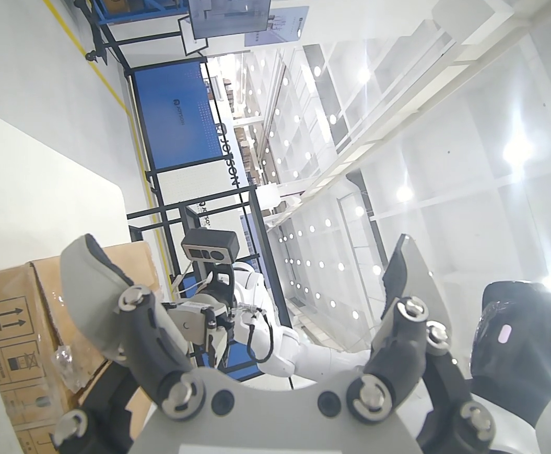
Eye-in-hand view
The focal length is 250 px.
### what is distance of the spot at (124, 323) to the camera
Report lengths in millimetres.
Depth: 69 mm.

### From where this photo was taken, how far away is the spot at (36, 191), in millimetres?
Its depth is about 435 mm.

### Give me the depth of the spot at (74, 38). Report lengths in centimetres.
About 196.6 cm from the camera.

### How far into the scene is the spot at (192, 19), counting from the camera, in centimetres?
It's roughly 228.4 cm from the lens.

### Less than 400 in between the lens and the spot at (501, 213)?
yes

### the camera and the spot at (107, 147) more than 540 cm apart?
no

